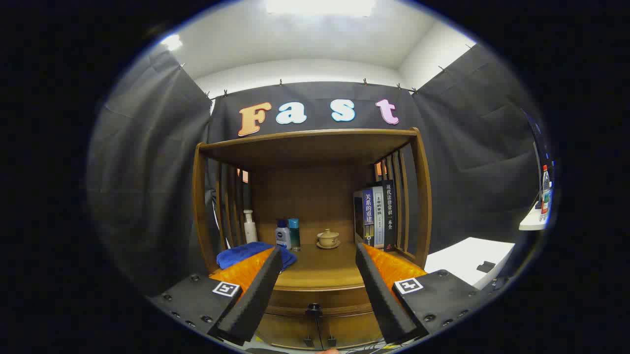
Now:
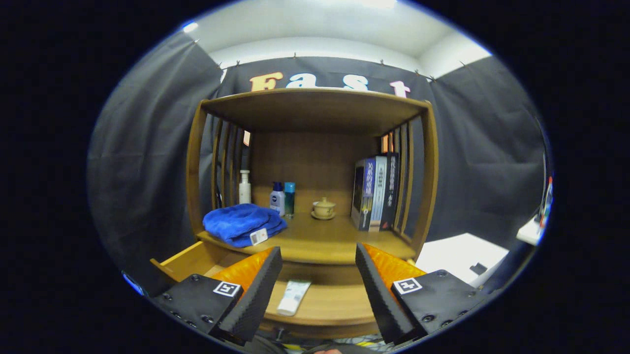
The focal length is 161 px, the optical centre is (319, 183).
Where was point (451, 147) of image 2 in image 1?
[442, 158]
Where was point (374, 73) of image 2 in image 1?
[359, 94]
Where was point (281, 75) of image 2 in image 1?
[270, 106]
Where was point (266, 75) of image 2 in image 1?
[255, 106]
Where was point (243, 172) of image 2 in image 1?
[246, 212]
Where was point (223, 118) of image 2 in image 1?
[221, 161]
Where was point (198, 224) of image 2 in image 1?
[213, 263]
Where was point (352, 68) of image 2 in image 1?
[337, 92]
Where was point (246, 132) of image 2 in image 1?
[244, 172]
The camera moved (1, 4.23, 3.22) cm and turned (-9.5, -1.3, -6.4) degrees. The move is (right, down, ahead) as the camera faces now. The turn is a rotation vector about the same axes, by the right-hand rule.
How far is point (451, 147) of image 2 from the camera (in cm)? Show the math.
Match in image 1: (442, 158)
Lens distortion: too large to triangulate
Depth ≈ 94.0 cm
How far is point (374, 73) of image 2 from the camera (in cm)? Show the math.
Match in image 1: (359, 94)
Lens distortion: too large to triangulate
Depth ≈ 103.1 cm
